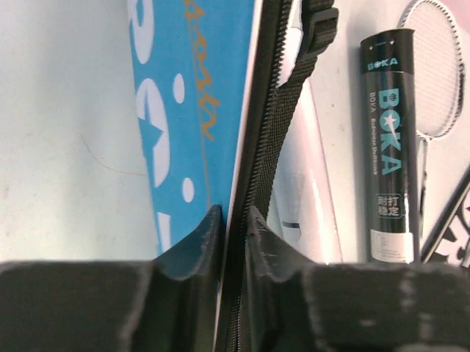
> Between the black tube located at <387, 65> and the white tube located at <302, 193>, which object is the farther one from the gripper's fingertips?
The black tube.
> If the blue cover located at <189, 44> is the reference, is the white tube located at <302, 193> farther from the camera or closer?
Farther.
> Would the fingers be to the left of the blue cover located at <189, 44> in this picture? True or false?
False.
